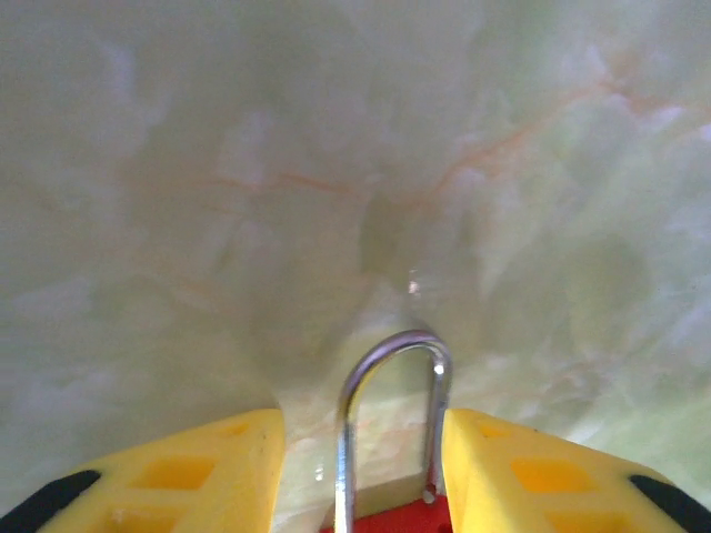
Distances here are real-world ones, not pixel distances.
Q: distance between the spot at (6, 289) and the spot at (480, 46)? 8.5 cm.
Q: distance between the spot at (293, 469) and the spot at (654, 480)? 7.0 cm.
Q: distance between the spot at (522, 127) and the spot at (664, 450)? 13.9 cm.
